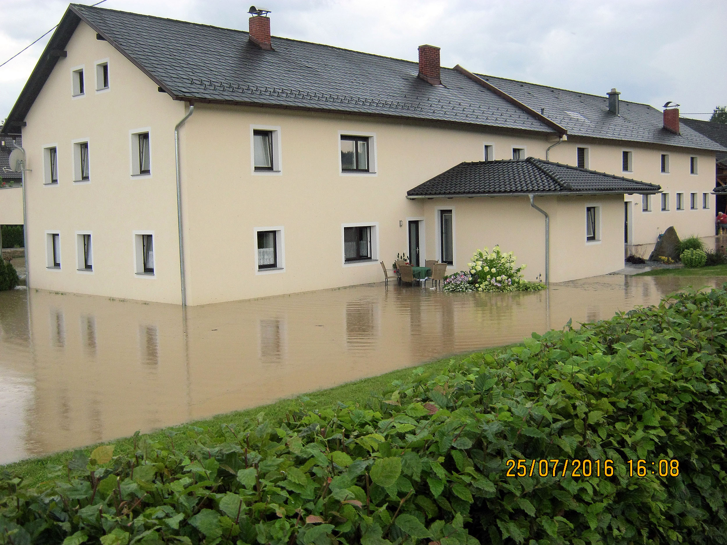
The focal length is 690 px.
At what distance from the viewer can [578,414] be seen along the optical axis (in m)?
3.16

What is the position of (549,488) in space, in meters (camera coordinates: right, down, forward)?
(0.79, 0.92, 2.94)

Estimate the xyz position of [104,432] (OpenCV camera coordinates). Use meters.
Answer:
(-2.72, 1.68, 7.28)

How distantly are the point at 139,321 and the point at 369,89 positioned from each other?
36.4 feet

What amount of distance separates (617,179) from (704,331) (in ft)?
63.0

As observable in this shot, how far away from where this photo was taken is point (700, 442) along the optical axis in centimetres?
371

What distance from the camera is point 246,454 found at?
106 inches

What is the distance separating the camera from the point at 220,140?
17.4 meters

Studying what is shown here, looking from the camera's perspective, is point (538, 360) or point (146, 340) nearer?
point (538, 360)

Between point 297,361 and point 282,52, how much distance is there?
557 inches

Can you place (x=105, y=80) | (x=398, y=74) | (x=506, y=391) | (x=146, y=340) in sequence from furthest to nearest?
(x=398, y=74)
(x=105, y=80)
(x=146, y=340)
(x=506, y=391)

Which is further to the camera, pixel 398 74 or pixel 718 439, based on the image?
pixel 398 74

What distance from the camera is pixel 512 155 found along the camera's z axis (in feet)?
88.6

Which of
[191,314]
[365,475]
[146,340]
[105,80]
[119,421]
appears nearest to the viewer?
[365,475]

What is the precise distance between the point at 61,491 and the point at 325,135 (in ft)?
58.8

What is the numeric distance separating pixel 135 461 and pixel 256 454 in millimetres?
476

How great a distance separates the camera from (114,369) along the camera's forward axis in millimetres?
10602

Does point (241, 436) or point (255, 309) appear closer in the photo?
point (241, 436)

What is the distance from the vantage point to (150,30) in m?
19.3

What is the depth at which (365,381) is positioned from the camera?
9.00 meters

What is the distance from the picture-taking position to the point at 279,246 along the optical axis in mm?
18734

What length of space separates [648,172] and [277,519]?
35851 millimetres

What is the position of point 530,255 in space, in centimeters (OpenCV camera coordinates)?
(493, -51, 2045)
